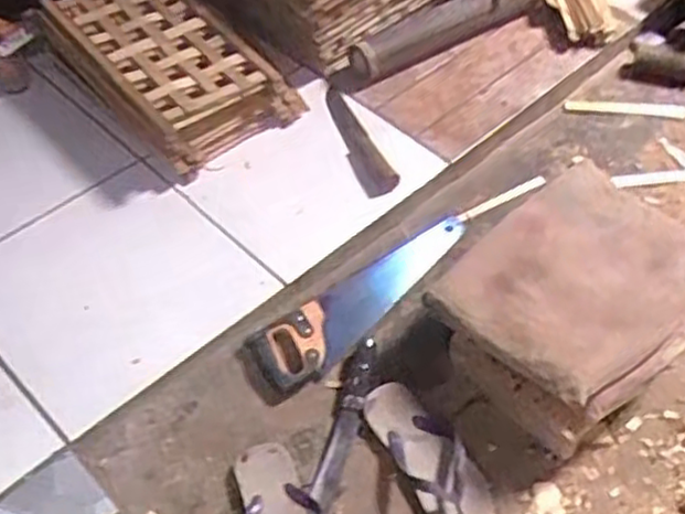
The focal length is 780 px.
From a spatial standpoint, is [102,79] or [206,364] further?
[102,79]

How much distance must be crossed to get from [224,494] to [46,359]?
1.106 feet

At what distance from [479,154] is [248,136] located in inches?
16.32

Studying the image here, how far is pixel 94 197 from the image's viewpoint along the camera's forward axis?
50.29 inches

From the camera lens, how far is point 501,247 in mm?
1140

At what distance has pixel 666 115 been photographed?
5.001 ft

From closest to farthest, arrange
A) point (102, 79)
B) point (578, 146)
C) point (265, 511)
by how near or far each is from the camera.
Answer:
point (265, 511)
point (102, 79)
point (578, 146)

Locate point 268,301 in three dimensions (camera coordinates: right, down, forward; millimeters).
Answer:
(-113, 69, 1195)

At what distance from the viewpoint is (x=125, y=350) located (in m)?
1.150

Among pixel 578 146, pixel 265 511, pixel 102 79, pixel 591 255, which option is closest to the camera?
pixel 265 511

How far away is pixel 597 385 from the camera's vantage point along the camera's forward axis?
99.3 cm

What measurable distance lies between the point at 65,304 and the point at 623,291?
0.819m

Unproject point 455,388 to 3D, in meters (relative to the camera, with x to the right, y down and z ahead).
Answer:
(0.168, 0.197, 1.149)

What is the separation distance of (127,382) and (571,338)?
0.635 metres

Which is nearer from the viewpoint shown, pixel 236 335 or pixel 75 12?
pixel 236 335

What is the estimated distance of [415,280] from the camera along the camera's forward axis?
1.276m

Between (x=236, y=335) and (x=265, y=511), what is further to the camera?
(x=236, y=335)

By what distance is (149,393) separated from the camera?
112.5 cm

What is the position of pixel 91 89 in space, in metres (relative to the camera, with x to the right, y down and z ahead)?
(-0.418, -0.277, 1.321)

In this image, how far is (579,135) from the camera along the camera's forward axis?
1.478 meters

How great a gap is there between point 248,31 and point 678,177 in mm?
815

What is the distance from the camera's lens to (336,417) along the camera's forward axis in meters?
1.110

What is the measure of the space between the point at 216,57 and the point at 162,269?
383 millimetres
